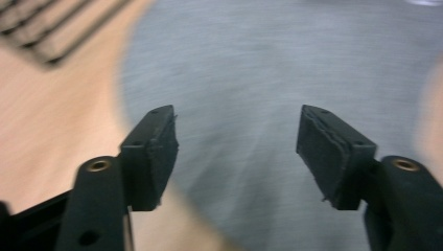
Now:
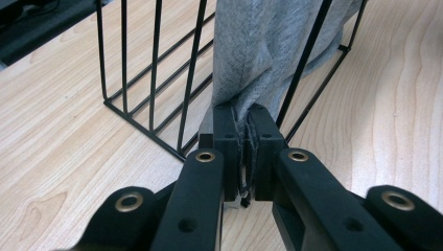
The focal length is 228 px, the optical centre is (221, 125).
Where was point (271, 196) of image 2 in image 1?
on the gripper
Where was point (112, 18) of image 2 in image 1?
out of view
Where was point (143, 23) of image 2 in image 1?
out of view
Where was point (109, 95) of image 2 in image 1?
out of view
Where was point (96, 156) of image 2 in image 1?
out of view
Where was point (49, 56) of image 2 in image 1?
out of view
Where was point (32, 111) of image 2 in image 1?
out of view
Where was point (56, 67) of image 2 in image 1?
out of view
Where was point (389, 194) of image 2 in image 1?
on the gripper
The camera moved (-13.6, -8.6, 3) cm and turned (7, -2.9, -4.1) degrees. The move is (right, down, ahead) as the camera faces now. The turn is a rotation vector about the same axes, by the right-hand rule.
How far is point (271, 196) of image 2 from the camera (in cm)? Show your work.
Same point in image 1: it moves with the camera, so can't triangulate
Depth by eye ~ 8.7 cm
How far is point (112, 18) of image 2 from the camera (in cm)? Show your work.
Same point in image 1: out of view, so can't triangulate
Depth by eye ~ 29.5 cm
